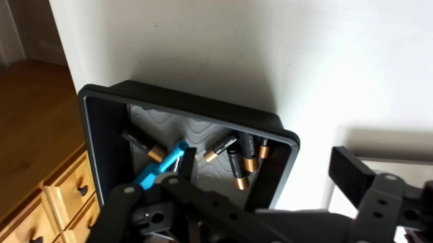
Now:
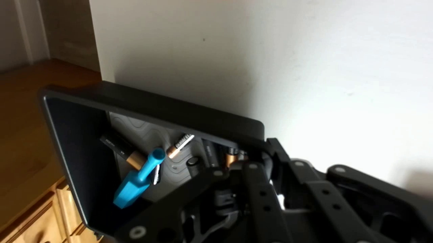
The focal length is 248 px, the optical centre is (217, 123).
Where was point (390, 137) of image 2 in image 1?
[328, 100]
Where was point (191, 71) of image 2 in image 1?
[151, 54]
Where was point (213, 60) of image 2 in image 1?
[169, 43]
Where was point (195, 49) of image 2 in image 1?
[151, 34]
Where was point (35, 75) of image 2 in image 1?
[12, 77]
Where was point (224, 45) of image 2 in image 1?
[176, 28]
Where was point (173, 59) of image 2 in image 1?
[133, 45]
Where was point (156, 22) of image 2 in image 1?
[113, 11]
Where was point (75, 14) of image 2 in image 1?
[47, 11]
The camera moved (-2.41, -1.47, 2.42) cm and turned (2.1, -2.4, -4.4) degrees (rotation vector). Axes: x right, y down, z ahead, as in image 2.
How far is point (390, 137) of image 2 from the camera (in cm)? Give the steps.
Same point in image 1: (328, 100)
Lens distortion: small
Corrected for the turn = (328, 100) rotated by (-2.1, 2.4, 4.4) degrees = (342, 118)
Parallax in x = 342 - 390 = -48 px
Pixels from centre = 342 - 217 = 125 px
Depth = (focal length · move right - pixels from centre · move ahead) / parallax = (248 · (-2.41) - 125 · 2.42) / (-48) = (-597.68 - 302.5) / (-48) = -900.18 / (-48) = 18.8 cm
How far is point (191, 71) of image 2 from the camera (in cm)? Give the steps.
Same point in image 1: (151, 54)
Lens distortion: small
Corrected for the turn = (151, 54) rotated by (-2.1, 2.4, 4.4) degrees = (168, 60)
Parallax in x = 168 - 191 = -23 px
Pixels from centre = 168 - 217 = -49 px
Depth = (focal length · move right - pixels from centre · move ahead) / parallax = (248 · (-2.41) - (-49) · 2.42) / (-23) = (-597.68 - (-118.58)) / (-23) = -479.1 / (-23) = 20.8 cm
